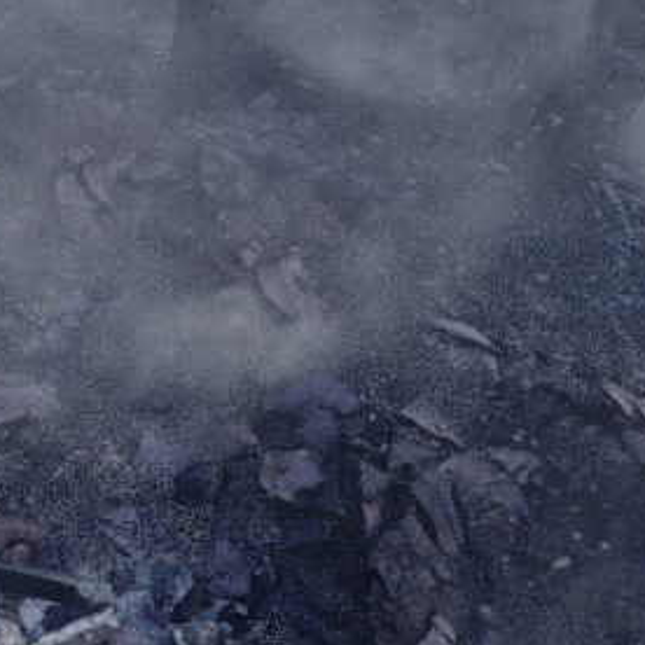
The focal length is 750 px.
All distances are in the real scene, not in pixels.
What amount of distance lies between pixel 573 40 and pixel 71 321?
7.69 meters

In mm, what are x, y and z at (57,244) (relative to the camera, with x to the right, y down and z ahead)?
(-2974, -856, 7981)

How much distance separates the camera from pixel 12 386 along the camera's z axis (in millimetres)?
6429

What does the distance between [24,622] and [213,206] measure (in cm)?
467

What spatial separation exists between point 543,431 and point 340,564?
2.54 metres

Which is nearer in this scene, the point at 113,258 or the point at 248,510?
the point at 248,510

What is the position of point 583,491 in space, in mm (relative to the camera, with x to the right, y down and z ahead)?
(2285, 1543, 7089)

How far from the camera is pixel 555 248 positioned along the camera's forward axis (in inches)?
387

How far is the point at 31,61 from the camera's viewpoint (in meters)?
9.81

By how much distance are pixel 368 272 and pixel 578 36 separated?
15.1ft

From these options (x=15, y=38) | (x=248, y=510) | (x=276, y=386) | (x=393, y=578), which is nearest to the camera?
(x=393, y=578)

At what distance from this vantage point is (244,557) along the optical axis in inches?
241

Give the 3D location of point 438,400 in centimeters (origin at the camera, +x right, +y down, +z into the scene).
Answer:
(112, 82, 786)

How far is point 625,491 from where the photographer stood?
7.23m

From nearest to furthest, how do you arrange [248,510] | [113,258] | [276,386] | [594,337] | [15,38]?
[248,510] < [276,386] < [113,258] < [594,337] < [15,38]

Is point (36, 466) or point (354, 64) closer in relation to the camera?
point (36, 466)

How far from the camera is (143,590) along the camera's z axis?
5.89m

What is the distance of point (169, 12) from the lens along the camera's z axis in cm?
1247

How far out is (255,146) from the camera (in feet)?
32.5

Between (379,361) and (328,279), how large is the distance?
52.1 inches

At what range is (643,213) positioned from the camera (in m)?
11.4

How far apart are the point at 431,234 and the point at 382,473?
4024mm

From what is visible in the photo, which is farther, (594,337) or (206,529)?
(594,337)
